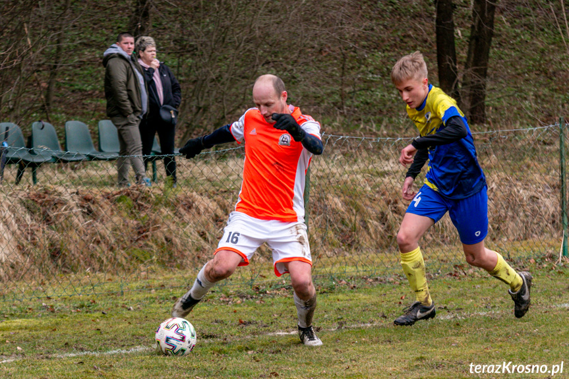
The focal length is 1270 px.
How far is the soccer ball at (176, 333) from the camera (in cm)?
897.7
